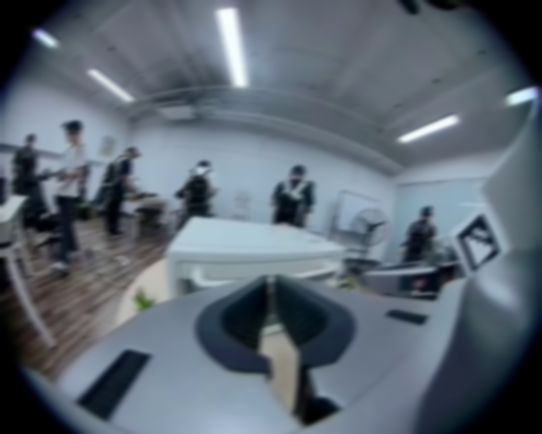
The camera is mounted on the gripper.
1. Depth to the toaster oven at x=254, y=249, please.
22 centimetres
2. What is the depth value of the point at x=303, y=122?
249 centimetres
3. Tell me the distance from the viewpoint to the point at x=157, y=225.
259 centimetres
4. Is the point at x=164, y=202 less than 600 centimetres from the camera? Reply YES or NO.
YES
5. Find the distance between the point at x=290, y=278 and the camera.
10 centimetres
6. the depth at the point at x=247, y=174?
275 centimetres
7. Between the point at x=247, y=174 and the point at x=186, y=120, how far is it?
227 centimetres
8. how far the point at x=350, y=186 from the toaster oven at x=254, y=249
347 centimetres
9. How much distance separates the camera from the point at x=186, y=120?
252 centimetres
